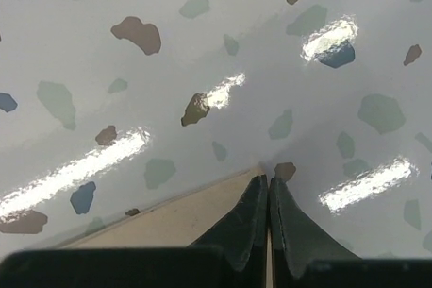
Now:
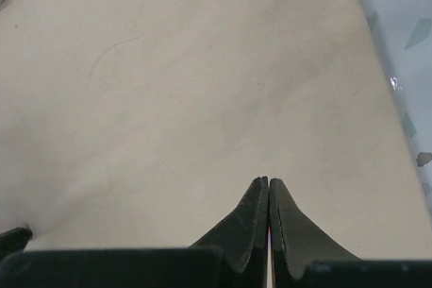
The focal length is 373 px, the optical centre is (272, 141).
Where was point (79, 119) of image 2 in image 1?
out of view
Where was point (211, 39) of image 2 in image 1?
out of view
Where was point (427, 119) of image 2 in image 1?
out of view
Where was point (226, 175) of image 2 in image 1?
out of view
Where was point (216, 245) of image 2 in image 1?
on the gripper
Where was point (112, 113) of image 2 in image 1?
out of view
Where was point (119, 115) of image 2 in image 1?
out of view
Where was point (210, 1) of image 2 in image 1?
out of view
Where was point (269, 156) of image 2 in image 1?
out of view
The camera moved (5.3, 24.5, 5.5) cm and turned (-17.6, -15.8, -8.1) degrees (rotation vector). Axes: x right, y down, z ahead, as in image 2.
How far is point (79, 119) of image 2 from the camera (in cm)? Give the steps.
In image 1: out of view, so can't triangulate
Depth by eye ≈ 28.1 cm
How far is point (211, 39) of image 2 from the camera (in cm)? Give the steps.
In image 1: out of view, so can't triangulate
Depth by eye ≈ 22.1 cm
